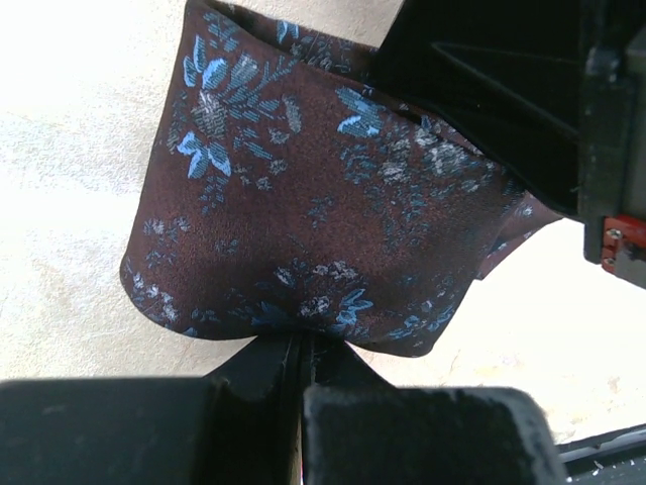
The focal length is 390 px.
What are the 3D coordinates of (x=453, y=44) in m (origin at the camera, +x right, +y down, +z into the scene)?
(0.029, -0.046, 0.090)

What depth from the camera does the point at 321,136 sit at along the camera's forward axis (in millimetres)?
83

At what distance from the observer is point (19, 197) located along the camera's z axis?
0.375 ft

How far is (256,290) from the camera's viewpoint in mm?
92

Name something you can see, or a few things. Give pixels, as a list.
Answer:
- tie (303, 213)

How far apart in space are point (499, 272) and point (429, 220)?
0.104m

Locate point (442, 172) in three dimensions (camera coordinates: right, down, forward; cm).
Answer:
(2.5, -1.6, 8.7)

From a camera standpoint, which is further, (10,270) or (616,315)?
(616,315)

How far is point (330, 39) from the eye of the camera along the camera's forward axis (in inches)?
4.64

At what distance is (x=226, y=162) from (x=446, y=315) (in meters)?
0.070

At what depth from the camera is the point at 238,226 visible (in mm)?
87

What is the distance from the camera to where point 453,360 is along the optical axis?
189 mm

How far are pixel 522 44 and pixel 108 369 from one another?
0.157 metres

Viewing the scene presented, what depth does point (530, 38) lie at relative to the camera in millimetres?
74

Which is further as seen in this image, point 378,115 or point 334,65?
point 334,65

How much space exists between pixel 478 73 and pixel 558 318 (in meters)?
0.163

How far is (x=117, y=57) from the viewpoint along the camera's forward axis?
0.110 metres

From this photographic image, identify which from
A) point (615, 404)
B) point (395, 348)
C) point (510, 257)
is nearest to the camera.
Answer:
point (395, 348)
